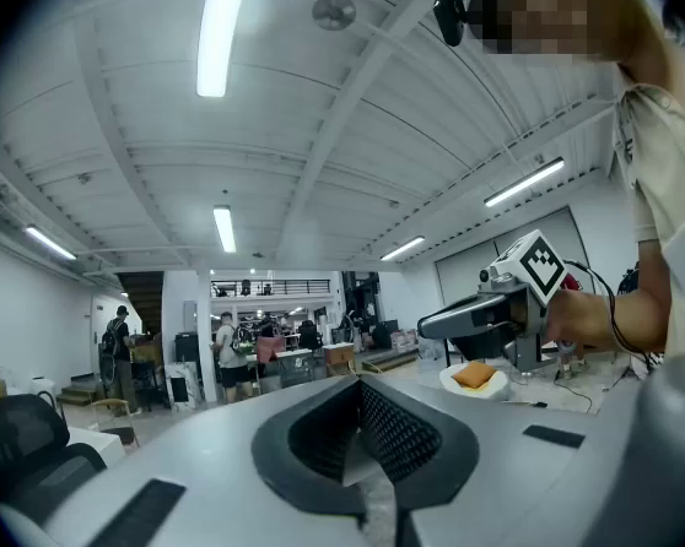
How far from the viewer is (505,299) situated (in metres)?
0.160

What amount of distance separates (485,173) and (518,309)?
2834 mm

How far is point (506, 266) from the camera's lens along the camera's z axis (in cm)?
17.3

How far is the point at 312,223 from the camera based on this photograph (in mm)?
3091

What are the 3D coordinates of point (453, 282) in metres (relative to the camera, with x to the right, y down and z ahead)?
(3.007, 0.233, 4.522)

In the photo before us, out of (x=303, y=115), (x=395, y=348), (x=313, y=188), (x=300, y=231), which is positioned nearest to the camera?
(x=303, y=115)

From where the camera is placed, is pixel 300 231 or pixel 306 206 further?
pixel 300 231

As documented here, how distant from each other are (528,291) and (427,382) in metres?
3.628

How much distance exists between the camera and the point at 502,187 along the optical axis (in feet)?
7.536

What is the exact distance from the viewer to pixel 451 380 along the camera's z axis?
196.9 centimetres

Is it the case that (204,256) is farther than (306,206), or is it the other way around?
(204,256)

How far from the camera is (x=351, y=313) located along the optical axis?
17.916 ft

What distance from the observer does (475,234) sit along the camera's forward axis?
153.07 inches

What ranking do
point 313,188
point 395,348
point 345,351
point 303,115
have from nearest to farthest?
1. point 303,115
2. point 313,188
3. point 345,351
4. point 395,348

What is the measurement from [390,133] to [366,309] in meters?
4.836

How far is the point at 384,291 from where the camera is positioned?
6.011 metres

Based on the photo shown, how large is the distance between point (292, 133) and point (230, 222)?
4.248 feet

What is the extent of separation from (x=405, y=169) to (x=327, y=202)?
1.161 m

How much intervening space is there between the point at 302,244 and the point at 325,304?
2.446m

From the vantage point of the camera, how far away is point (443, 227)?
372.0 centimetres

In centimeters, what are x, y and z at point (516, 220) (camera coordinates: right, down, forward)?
(383.6, -124.9, 308.4)

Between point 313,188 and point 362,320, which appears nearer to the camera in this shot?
point 313,188

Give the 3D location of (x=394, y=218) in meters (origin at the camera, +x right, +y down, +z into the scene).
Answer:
(0.938, -1.003, 3.225)
